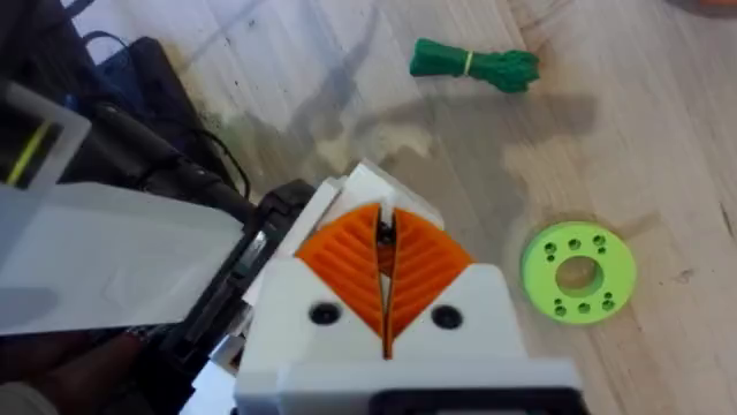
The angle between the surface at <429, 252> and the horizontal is 77 deg.
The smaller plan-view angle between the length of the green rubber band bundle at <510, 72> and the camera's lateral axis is 8 deg.
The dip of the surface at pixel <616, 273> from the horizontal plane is 1 deg.
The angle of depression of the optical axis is 73 deg.
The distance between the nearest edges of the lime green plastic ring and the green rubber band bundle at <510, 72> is 4.4 inches.
